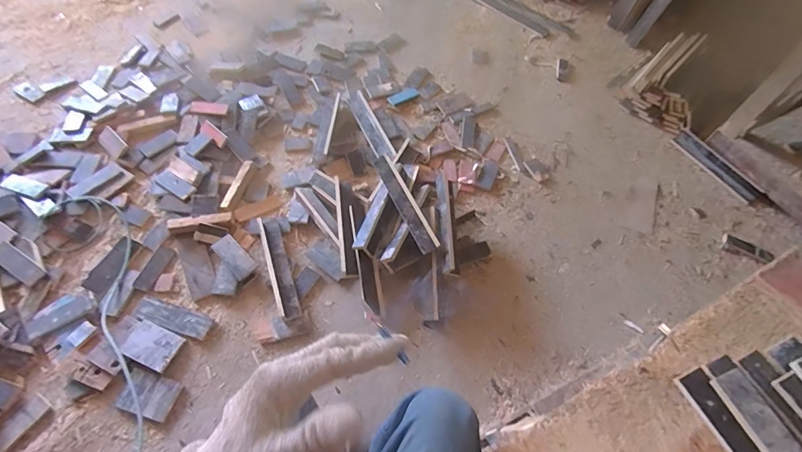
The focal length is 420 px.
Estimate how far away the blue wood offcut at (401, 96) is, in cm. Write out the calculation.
Opposite edges: (388, 103), (417, 90)
True size ~ 13.6 cm
Apparent size = sqrt((417 - 388)**2 + (103 - 90)**2) = 32 px
Depth = focal length * true size / apparent size = 420 * 13.6 / 32 = 178.5 cm
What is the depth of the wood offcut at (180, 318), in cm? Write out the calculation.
Opposite edges: (136, 306), (211, 329)
True size ~ 24.2 cm
Apparent size = sqrt((211 - 136)**2 + (329 - 306)**2) = 78 px
Depth = focal length * true size / apparent size = 420 * 24.2 / 78 = 130.3 cm
